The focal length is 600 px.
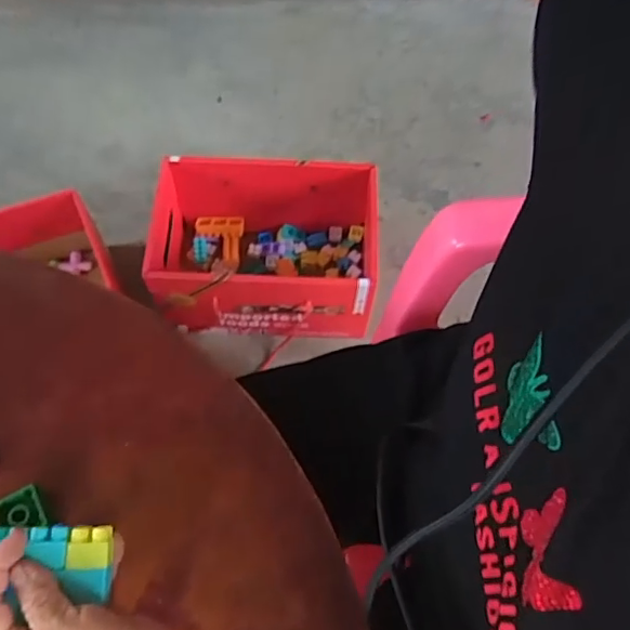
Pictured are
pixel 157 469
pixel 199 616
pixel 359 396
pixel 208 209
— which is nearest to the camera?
pixel 199 616

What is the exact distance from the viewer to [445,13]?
1554mm

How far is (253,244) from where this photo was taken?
116.3 cm

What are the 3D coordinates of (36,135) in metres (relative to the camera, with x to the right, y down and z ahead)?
(-0.589, -0.378, 1.275)

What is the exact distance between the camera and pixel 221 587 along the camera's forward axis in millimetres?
421

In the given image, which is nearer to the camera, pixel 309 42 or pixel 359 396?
pixel 359 396

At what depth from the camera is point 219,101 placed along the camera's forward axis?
1.360 metres

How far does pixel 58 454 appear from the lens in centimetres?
46.2

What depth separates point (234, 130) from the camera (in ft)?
4.459

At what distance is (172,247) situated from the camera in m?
1.105

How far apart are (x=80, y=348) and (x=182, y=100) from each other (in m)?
1.031

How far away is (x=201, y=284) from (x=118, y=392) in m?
0.468

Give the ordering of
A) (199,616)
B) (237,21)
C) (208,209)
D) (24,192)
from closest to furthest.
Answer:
1. (199,616)
2. (208,209)
3. (24,192)
4. (237,21)

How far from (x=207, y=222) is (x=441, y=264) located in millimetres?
683

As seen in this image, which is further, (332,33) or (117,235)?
(332,33)

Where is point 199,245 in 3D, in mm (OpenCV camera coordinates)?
(-219, -133, 1149)

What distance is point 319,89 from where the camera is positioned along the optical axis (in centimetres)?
139.2

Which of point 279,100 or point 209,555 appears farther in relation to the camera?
point 279,100

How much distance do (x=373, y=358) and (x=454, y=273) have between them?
0.109 metres

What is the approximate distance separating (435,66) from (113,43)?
84.9 centimetres

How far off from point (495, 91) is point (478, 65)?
0.075 meters

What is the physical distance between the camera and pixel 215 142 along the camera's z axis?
4.479 ft

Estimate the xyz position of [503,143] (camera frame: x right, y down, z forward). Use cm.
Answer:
(42.7, -38.8, 136.4)
